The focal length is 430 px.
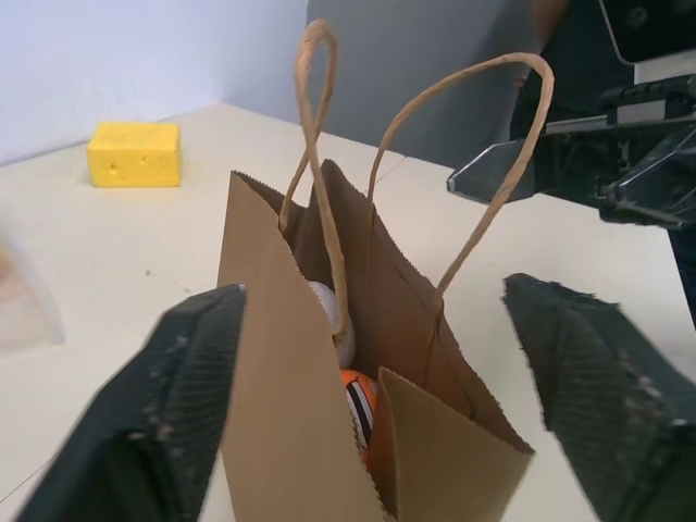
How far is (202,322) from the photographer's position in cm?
7.6

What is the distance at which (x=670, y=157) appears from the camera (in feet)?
0.434

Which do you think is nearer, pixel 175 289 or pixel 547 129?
pixel 547 129

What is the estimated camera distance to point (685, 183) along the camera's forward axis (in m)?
0.138

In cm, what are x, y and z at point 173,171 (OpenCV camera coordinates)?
(-20.8, -11.0, 51.1)

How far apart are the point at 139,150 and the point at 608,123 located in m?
0.472

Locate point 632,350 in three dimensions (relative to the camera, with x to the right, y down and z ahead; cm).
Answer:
(4.4, 1.4, 6.6)

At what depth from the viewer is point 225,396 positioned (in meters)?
0.084

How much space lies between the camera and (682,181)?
5.39 inches

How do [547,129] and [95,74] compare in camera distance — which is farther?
[95,74]

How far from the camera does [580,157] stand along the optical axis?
7.27 inches

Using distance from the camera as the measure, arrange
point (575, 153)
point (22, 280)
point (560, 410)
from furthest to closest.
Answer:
point (22, 280) > point (575, 153) > point (560, 410)

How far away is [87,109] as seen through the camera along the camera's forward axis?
596 millimetres

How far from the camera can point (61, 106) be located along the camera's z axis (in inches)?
22.29

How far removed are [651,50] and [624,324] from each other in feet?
0.514

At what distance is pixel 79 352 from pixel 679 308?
544mm

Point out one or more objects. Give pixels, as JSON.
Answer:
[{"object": "paper bag", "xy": [327, 436]}]
